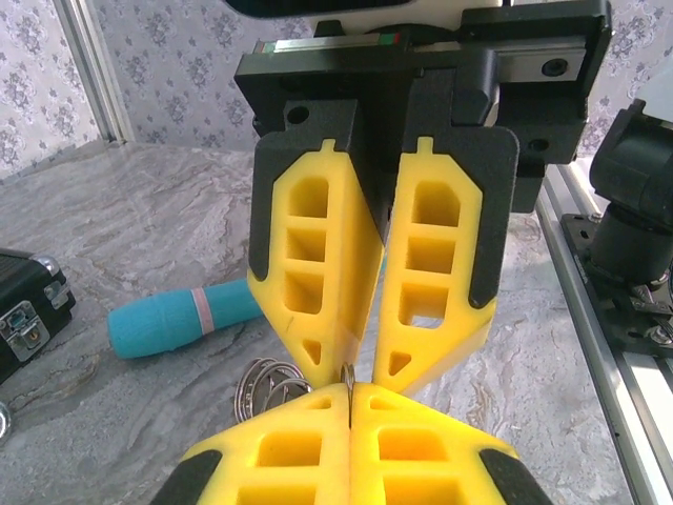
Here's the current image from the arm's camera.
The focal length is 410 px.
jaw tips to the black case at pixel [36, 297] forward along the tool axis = 18.9cm.
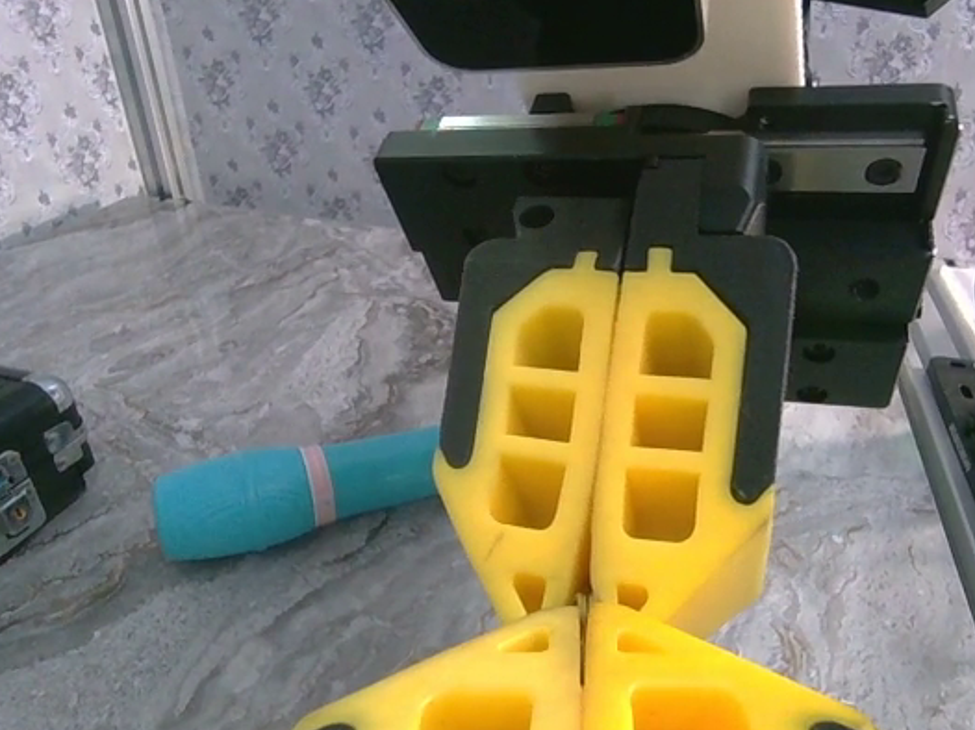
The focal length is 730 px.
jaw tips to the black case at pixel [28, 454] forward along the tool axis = 19.3cm.
